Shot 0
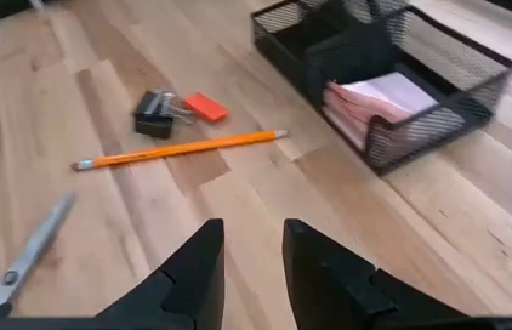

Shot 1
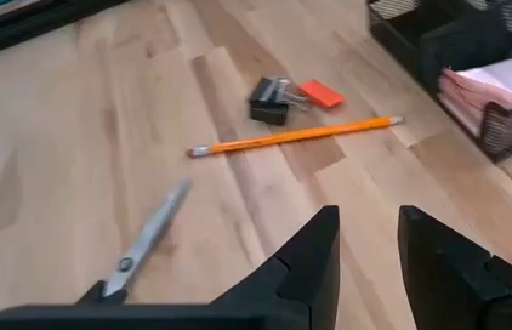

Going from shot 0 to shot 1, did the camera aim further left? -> yes
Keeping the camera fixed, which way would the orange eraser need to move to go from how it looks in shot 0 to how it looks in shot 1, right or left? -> right
